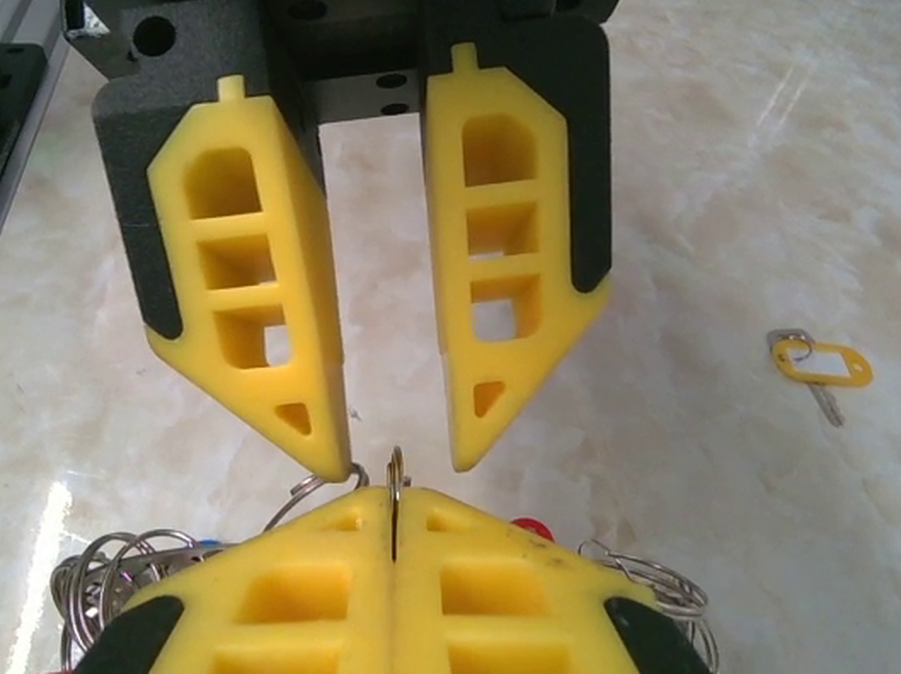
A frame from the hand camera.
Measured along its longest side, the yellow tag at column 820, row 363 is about 4.8 cm.
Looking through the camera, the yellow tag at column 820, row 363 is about 32.1 cm away.
